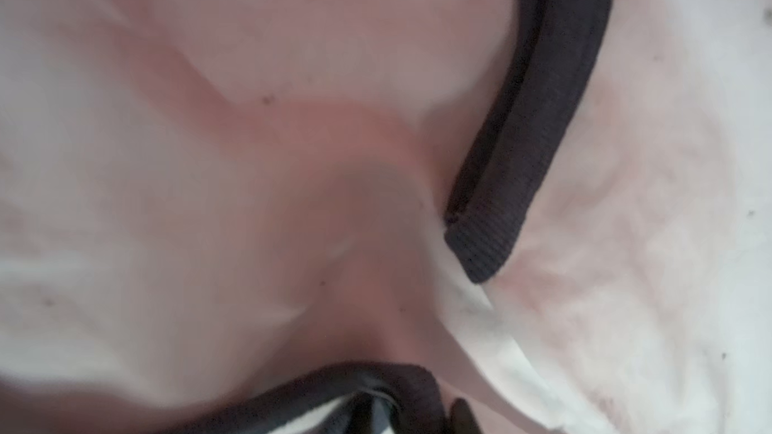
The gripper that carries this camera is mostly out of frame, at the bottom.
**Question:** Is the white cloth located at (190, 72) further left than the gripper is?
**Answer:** yes

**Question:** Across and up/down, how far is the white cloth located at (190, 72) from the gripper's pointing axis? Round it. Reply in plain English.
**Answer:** To center the white cloth located at (190, 72) on the tool axis, the gripper moves 4 cm to the left and 8 cm up.

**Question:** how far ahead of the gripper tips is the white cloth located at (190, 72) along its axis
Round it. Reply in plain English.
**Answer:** In the pointing direction, the distance still to close between the jaws and the white cloth located at (190, 72) is 2 cm.

